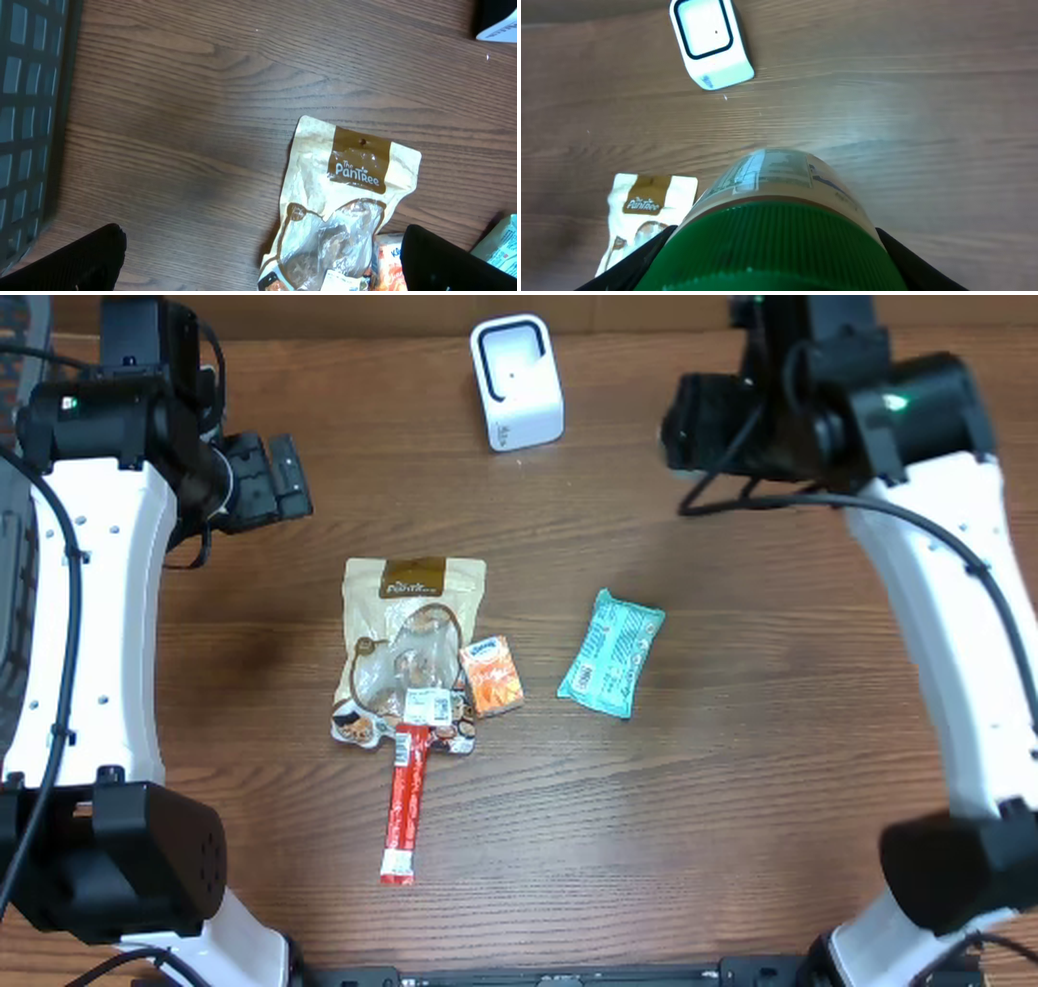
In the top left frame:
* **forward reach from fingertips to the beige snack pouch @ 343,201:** 16.3 cm
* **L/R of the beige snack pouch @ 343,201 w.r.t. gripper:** Right
